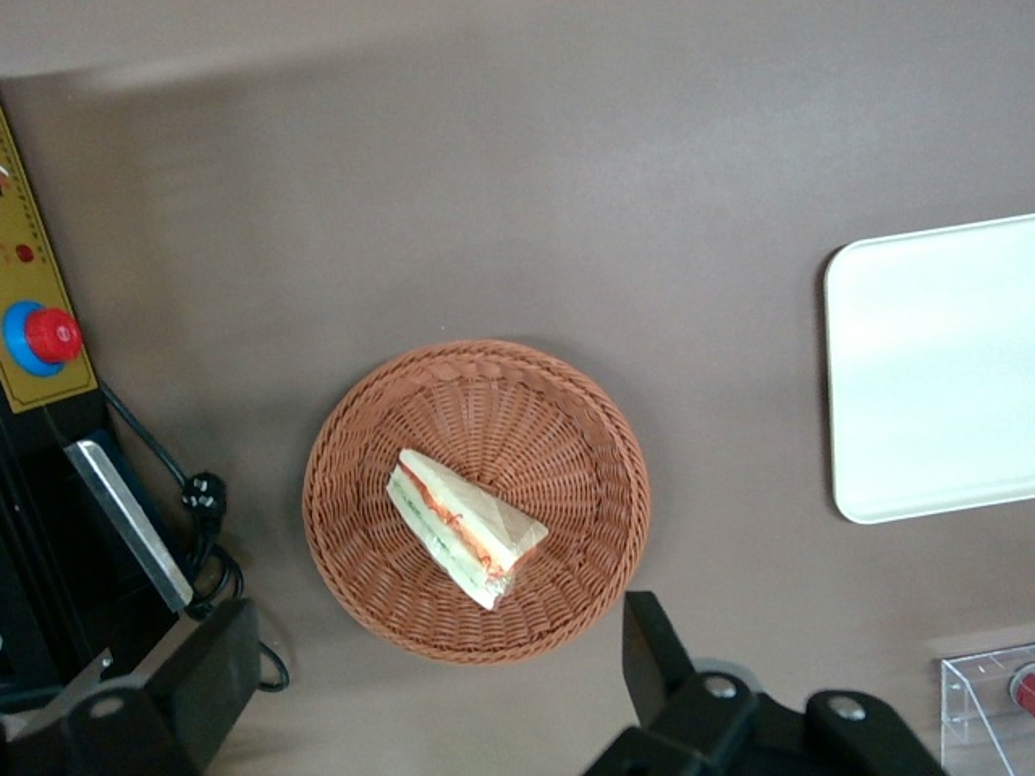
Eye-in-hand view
Query: If you could just squeeze the round reddish-brown basket at x=565, y=421 through an opening, would the red button at x=52, y=338 make it through that same opening?
Result: Yes.
Query: Would a leftward swipe starting at the sandwich at x=461, y=527, as seen by the camera, head toward the red button at x=52, y=338?
Result: Yes.
Query: A bar sliding in from the right side of the image would reach which one last, the sandwich at x=461, y=527 or the red button at x=52, y=338?
Result: The red button.
